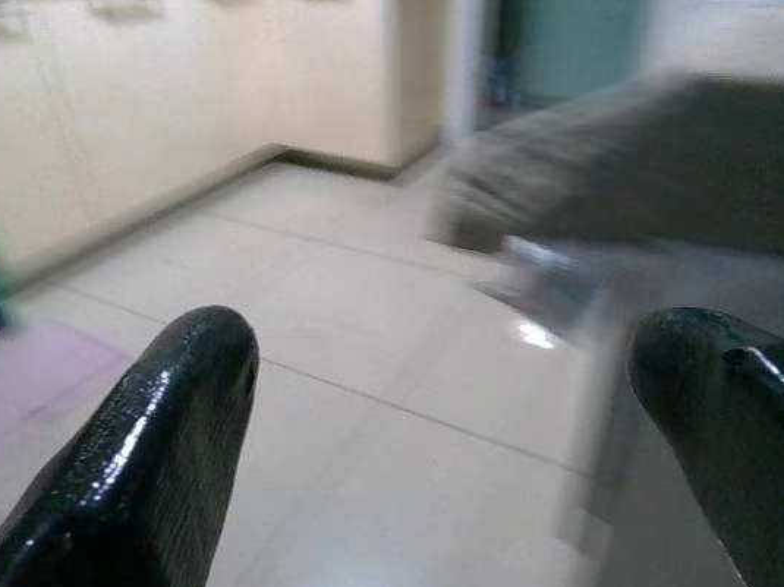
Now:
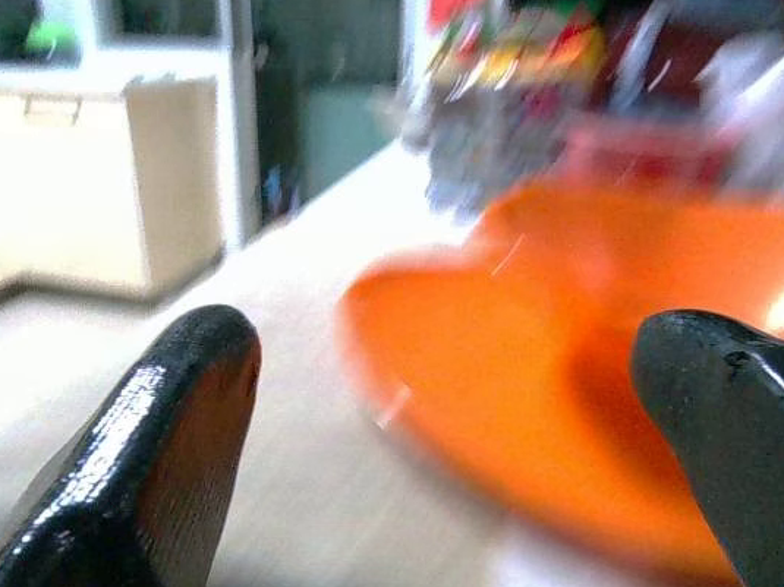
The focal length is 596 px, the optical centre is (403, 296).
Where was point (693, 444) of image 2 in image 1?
on the gripper
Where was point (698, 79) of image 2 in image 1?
out of view
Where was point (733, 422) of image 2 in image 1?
on the gripper
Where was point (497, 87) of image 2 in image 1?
out of view
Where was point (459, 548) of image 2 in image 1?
out of view
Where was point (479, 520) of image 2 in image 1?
out of view
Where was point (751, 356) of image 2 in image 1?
on the gripper
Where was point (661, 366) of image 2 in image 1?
on the gripper
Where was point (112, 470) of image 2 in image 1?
on the gripper
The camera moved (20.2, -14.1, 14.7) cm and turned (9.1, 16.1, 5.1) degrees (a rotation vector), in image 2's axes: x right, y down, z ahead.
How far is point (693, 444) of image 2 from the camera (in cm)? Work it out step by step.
In image 1: it moves with the camera, so can't triangulate
Depth ≈ 8.7 cm
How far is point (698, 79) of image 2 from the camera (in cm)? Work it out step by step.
In image 1: out of view, so can't triangulate
Depth ≈ 45.2 cm
